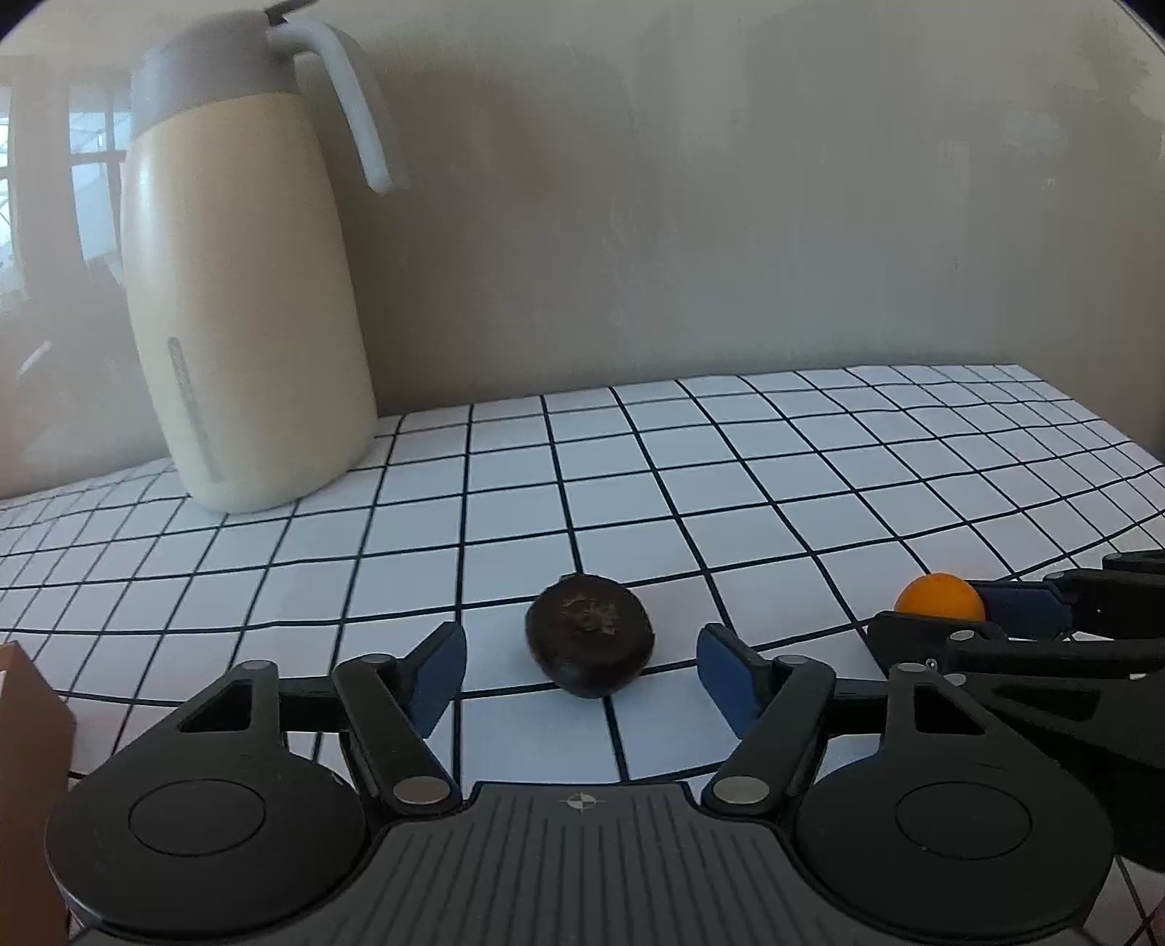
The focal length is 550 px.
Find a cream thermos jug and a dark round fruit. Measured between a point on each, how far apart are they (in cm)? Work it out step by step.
Cream thermos jug: at (232, 241), depth: about 19.2 cm
Dark round fruit: at (588, 632), depth: about 15.5 cm
Difference across the image: about 22.7 cm
Depth difference = 19.2 - 15.5 = 3.7 cm
Total distance = sqrt(difference across the image^2 + depth difference^2) = sqrt(22.7^2 + 3.7^2) = 23.0 cm
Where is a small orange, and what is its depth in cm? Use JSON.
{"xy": [936, 596], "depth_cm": 14.9}
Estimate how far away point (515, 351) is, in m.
0.354
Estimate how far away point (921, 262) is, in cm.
35.1
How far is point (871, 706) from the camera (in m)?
0.080
